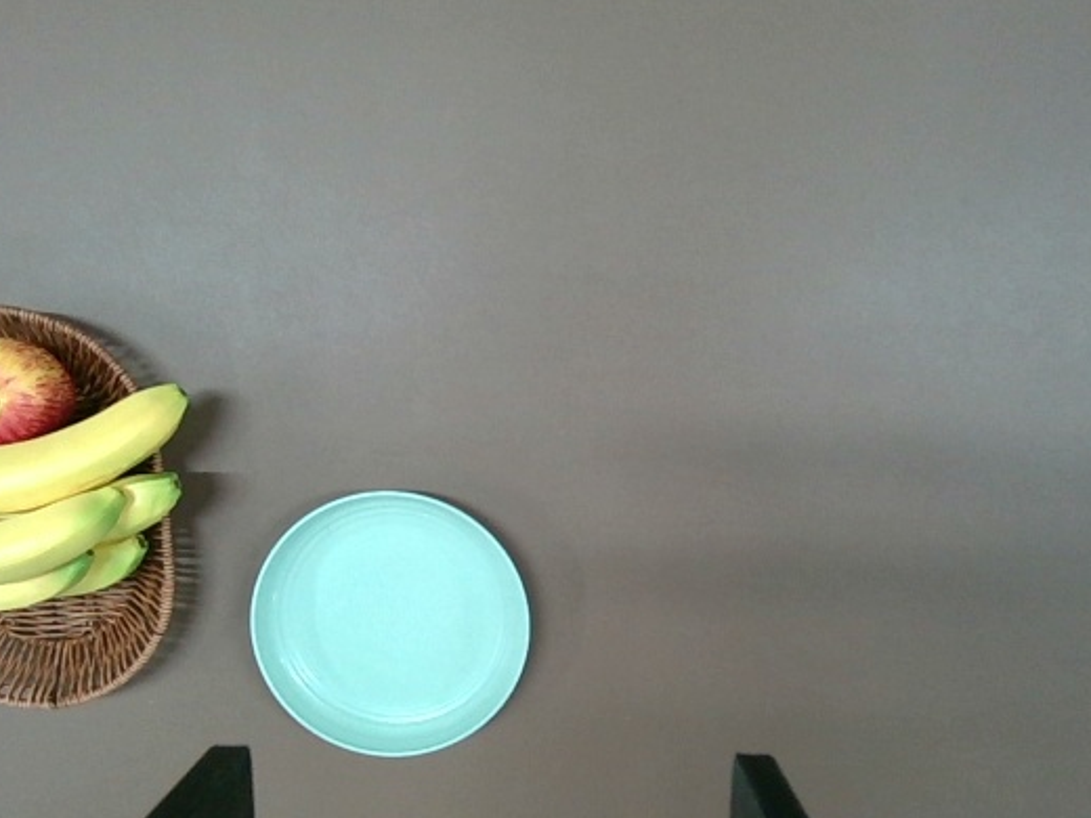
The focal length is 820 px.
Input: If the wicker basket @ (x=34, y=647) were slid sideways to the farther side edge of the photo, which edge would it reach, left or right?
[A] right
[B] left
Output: [A] right
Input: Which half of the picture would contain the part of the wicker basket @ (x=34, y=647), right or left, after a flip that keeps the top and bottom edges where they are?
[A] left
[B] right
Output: [B] right
